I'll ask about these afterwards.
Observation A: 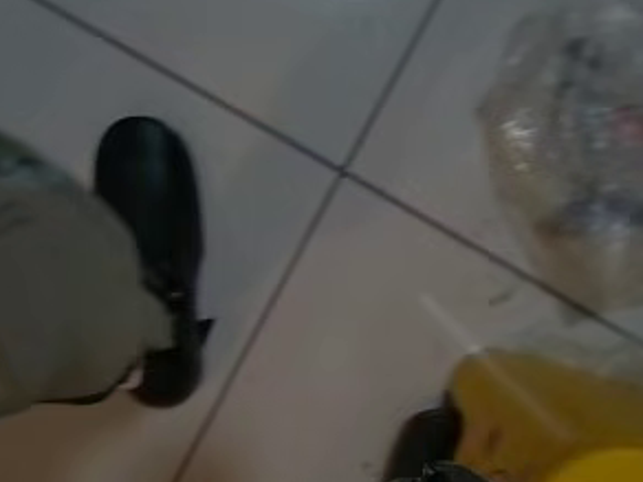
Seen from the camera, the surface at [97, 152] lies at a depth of 61 centimeters.
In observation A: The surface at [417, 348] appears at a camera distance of 65 centimeters.
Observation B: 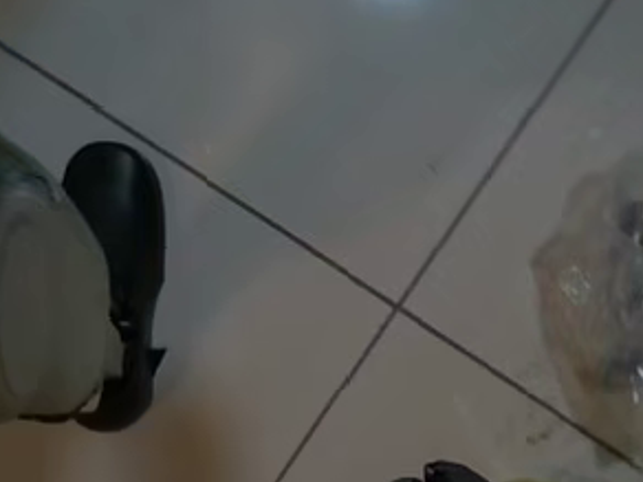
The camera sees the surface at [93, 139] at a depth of 62 centimeters.
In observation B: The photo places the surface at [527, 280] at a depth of 64 centimeters.
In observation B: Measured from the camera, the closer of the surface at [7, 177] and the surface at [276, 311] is the surface at [7, 177].
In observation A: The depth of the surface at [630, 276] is 59 centimeters.
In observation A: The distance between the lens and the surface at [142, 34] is 62 centimeters.
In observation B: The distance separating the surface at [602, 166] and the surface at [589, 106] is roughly 4 centimeters.
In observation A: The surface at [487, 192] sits 64 centimeters from the camera.
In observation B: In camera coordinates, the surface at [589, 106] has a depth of 63 centimeters.
